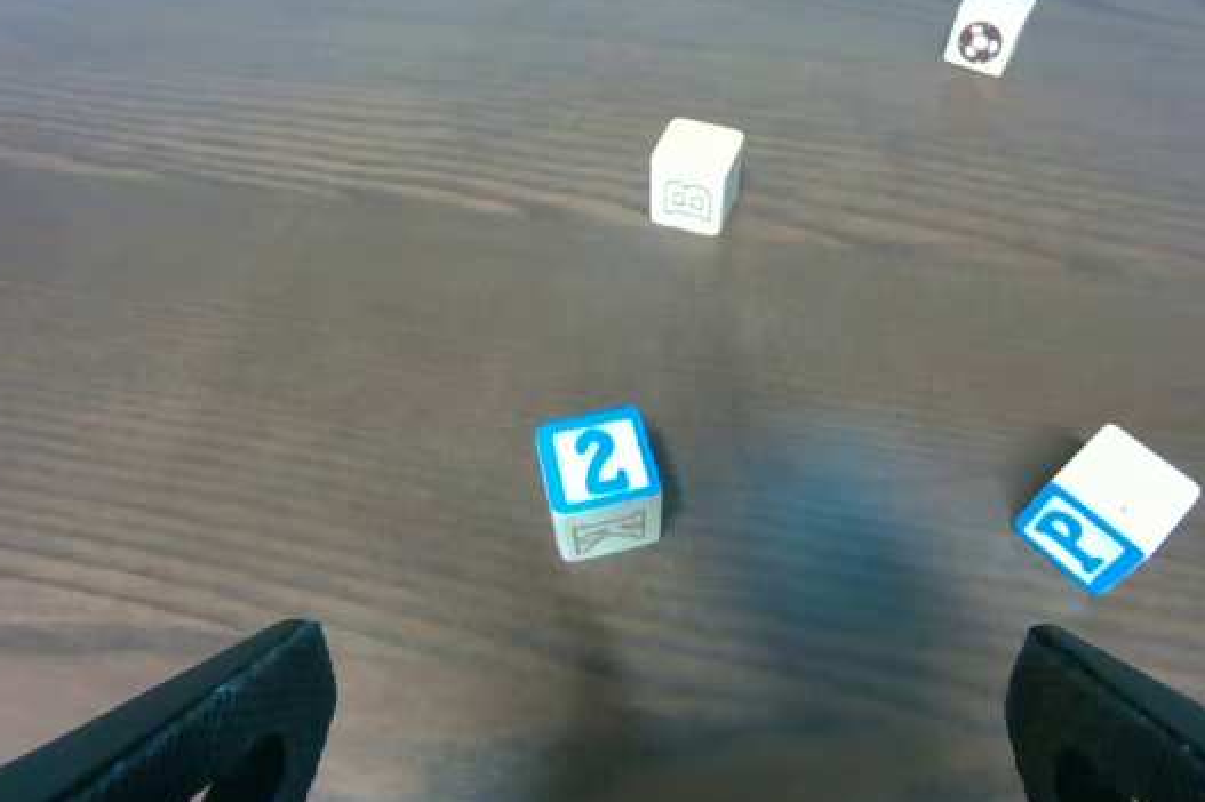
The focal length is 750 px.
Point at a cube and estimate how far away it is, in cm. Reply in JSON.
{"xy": [1119, 499], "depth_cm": 20.0}
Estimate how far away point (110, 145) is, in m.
0.33
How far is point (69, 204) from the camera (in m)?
0.30
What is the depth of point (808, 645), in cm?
20.5
